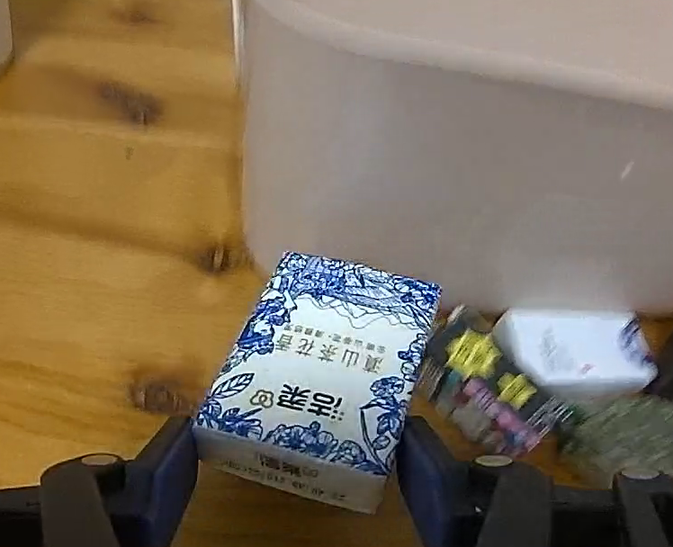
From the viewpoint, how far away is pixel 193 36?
0.358 meters

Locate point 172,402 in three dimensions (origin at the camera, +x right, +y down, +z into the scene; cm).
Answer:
(-5.3, 4.2, 21.1)

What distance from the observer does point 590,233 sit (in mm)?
212

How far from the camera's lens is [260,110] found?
0.186 meters

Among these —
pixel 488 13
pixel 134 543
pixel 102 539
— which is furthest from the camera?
pixel 488 13

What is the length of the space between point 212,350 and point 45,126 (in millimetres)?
147

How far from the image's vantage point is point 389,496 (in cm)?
20.2

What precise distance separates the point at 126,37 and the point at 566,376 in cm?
28.9

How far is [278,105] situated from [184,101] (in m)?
0.155

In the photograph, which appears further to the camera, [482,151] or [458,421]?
[458,421]

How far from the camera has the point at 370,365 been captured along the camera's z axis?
151mm

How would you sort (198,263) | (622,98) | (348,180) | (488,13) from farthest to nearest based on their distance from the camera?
(488,13) > (198,263) > (348,180) > (622,98)

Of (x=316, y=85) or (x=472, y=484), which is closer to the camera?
(x=472, y=484)

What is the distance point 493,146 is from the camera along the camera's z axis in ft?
0.590

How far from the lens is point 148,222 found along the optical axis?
260 millimetres

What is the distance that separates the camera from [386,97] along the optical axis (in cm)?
16.6

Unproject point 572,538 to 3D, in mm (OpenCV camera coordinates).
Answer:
(37, 41, 94)

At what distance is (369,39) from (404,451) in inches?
3.76

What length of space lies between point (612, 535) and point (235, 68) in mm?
307

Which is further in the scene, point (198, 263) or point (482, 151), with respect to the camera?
point (198, 263)

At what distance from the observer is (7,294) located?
22.5 centimetres

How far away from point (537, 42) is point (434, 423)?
0.828 feet

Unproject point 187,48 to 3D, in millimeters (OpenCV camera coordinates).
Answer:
(-82, -125, 350)
